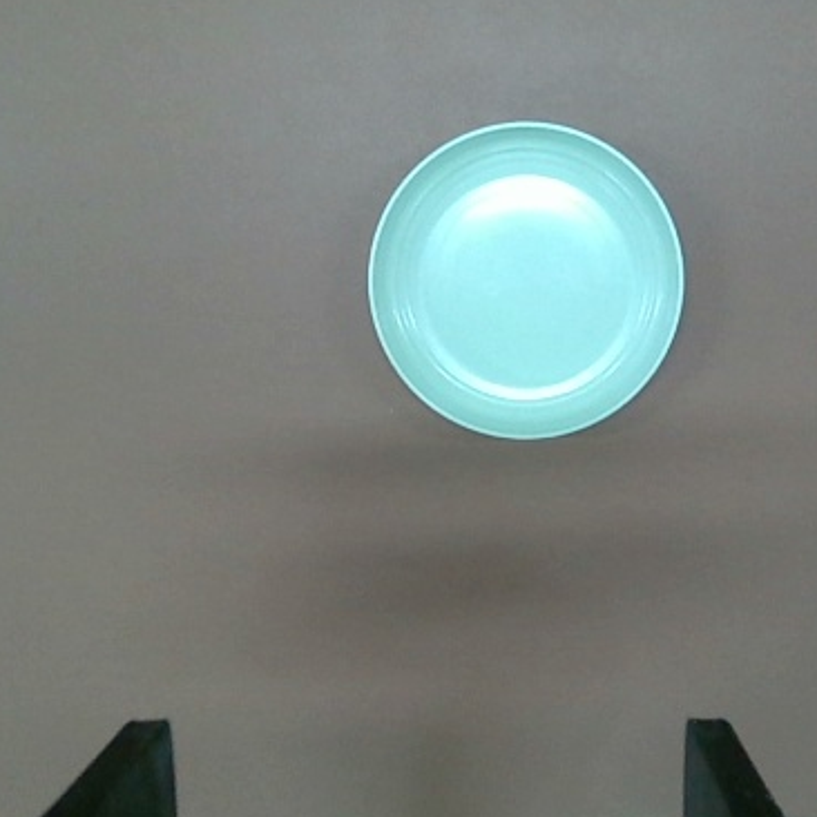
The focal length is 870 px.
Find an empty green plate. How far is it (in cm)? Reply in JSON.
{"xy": [525, 277], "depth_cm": 56.1}
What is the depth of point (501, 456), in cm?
59.0
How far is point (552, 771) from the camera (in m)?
0.636
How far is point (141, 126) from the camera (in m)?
0.555
